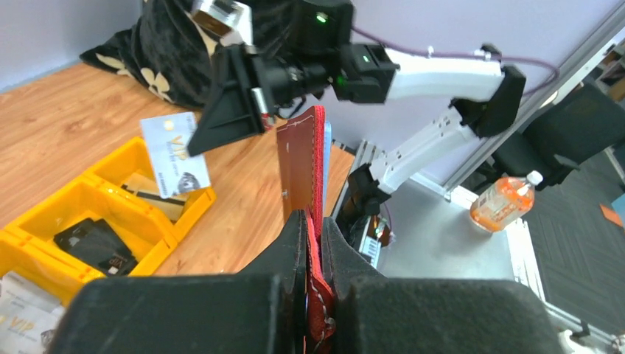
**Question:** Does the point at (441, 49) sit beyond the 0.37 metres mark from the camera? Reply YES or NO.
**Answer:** YES

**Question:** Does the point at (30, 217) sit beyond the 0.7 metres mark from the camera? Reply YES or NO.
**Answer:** NO

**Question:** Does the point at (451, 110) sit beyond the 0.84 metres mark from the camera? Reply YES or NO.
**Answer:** NO

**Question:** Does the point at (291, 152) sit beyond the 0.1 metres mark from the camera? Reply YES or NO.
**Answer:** YES

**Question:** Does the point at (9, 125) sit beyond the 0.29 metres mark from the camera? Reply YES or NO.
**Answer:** YES

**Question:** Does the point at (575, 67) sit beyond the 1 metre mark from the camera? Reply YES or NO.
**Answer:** NO

